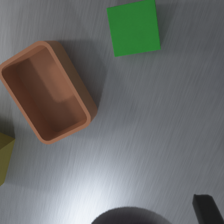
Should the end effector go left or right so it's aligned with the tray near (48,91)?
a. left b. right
a
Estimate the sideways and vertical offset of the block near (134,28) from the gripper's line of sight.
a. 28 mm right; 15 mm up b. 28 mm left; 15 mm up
a
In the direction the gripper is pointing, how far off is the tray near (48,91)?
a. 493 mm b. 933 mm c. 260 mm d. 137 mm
c
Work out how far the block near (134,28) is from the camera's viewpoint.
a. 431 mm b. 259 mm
b
